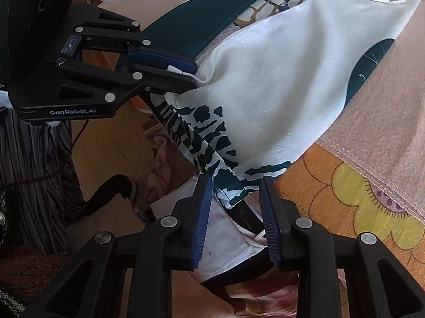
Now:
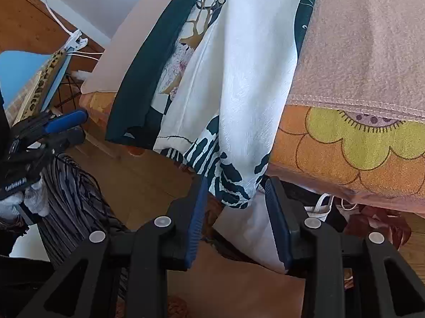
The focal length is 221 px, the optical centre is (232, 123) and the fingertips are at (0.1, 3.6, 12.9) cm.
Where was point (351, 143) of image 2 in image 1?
[364, 213]
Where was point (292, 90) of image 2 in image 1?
[331, 136]
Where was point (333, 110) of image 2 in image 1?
[361, 175]
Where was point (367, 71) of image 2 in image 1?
[401, 156]
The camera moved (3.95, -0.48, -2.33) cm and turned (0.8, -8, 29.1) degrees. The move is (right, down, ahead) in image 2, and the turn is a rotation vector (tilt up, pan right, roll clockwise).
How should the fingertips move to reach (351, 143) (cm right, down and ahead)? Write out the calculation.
In image 1: (364, 213)
Lens distortion: too large to triangulate
Depth by eye: about 11.7 cm
Right of the camera: about 7.1 cm
Down from the camera: about 1.2 cm
Offset = (right, down, depth) - fingertips = (7.1, 1.2, 11.7) - (0.1, 3.6, 12.9) = (7.0, -2.4, -1.2) cm
Between the fingers? no
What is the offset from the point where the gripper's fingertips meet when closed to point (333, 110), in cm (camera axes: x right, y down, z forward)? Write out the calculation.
In image 1: (361, 175)
Lens distortion: too large to triangulate
Depth by eye: about 13.1 cm
Right of the camera: about 6.5 cm
Down from the camera: about -0.8 cm
Offset = (right, down, depth) - fingertips = (6.5, -0.8, 13.1) - (0.1, 3.6, 12.9) = (6.4, -4.4, 0.2) cm
Between the fingers? no
